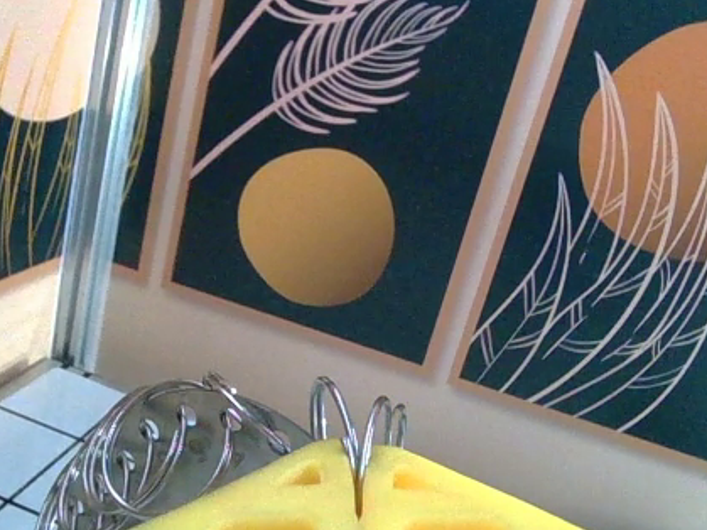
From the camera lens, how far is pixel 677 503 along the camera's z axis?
2.395 feet

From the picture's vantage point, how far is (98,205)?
2.452 ft

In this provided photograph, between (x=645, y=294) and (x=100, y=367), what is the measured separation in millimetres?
640

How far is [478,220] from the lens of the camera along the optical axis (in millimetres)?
693

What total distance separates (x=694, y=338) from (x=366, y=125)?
39.7 cm

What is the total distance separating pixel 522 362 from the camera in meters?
0.72

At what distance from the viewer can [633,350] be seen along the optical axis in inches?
27.39

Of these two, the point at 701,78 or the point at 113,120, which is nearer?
the point at 701,78

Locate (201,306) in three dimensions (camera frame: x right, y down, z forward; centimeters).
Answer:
(-17.9, 4.8, 78.5)

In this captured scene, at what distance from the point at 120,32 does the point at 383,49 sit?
10.94 inches

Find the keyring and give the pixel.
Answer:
[145,461]

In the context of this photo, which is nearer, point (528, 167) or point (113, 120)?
point (528, 167)

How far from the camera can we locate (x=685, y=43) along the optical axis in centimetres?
60.8

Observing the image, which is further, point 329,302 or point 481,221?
point 329,302

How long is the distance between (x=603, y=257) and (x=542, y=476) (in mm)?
258

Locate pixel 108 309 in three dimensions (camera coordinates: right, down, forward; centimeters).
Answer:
(-29.9, 5.4, 81.2)

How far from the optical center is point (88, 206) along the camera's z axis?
75.0 cm

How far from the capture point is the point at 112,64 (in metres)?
0.70
